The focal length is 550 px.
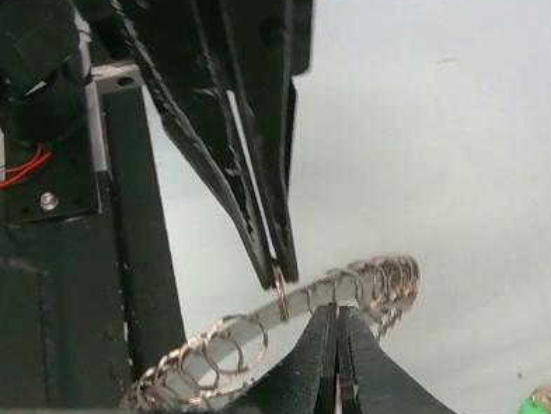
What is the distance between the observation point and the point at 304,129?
20.93 inches

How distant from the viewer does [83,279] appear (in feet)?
1.48

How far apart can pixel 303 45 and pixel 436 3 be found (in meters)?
0.50

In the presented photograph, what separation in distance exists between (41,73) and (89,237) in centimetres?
13.0

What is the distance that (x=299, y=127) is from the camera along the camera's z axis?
533mm

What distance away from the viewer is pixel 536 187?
19.55 inches

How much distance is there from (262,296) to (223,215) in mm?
83

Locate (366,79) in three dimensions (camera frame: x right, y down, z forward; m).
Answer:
(0.093, -0.129, 0.563)

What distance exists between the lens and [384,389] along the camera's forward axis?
3.36 inches

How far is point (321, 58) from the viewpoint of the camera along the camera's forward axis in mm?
577

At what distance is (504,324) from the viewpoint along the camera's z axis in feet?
1.40

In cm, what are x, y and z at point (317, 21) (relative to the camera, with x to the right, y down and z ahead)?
(4.6, -19.8, 60.4)

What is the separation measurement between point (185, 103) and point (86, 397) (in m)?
0.31

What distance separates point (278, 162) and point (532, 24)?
0.55 m

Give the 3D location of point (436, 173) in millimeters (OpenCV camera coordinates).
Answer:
(151, -32, 505)

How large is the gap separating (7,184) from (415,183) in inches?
13.86

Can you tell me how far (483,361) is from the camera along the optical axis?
1.354 feet

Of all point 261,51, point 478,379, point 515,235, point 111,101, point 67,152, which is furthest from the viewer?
point 111,101

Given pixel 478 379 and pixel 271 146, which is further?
pixel 478 379

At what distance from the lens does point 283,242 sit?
0.611ft

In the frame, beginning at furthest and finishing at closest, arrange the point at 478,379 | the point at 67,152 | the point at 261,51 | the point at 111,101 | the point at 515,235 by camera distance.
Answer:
the point at 111,101, the point at 67,152, the point at 515,235, the point at 478,379, the point at 261,51

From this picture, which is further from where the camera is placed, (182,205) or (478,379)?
(182,205)
